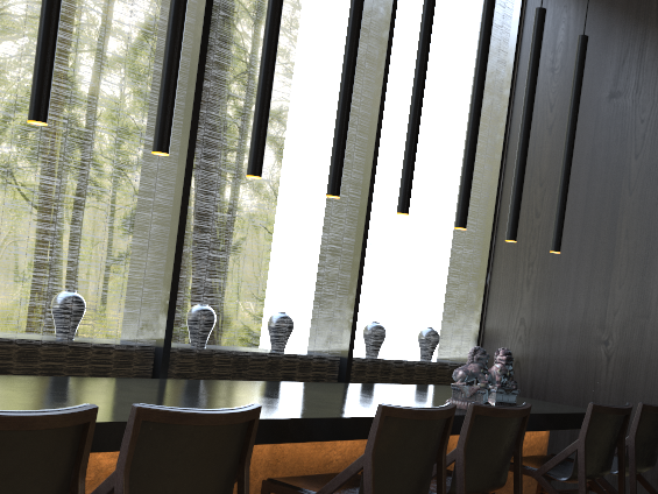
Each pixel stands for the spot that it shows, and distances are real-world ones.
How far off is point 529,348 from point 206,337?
8.83ft

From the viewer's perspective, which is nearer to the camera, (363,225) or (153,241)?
(153,241)

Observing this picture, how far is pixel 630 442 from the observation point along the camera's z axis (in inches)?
200

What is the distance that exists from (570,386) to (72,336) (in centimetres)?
364

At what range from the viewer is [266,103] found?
13.3 ft

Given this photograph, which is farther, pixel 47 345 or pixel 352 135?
pixel 352 135

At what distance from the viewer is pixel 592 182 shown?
7164mm

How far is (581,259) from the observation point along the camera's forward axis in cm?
714

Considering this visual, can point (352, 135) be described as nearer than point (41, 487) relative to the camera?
No

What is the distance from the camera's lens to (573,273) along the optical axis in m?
7.17

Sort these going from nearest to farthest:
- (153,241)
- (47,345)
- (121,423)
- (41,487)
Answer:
1. (41,487)
2. (121,423)
3. (47,345)
4. (153,241)

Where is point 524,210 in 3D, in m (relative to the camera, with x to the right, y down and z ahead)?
(1.43, -0.27, 7.49)

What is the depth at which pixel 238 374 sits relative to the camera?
5.79 meters

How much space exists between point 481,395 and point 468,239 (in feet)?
9.67

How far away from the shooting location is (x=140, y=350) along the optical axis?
17.2 ft

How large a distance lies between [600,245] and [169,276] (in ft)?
10.6

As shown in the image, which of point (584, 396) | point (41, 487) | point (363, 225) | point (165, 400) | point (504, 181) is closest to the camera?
point (41, 487)

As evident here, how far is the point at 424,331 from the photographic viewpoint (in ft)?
23.4

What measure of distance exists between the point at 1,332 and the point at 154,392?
984 millimetres

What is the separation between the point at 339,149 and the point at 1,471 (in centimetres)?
238

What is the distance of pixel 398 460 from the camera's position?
3.54 m

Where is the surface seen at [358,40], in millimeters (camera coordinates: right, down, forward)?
(126, -868, 4430)

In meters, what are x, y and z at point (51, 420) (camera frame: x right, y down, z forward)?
(-0.63, 0.40, 2.37)
